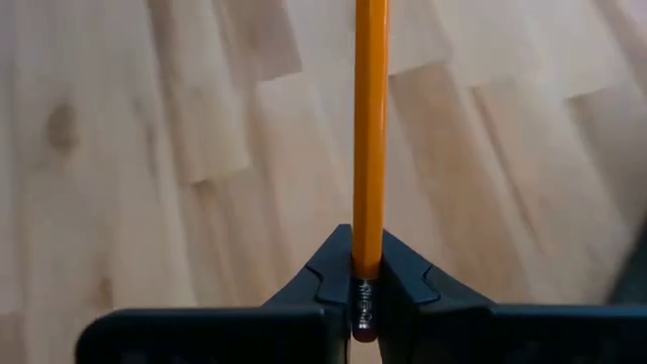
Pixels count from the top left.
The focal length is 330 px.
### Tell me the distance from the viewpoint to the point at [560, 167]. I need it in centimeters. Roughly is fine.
Maybe 17 cm.

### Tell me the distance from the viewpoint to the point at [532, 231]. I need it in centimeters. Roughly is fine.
Maybe 16 cm.

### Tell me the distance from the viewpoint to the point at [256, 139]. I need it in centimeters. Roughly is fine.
Maybe 19 cm.

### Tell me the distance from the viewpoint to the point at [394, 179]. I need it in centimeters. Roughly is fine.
Maybe 18 cm.

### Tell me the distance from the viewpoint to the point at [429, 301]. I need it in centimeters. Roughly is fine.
Maybe 6 cm.

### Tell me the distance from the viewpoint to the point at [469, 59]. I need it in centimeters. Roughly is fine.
Maybe 19 cm.

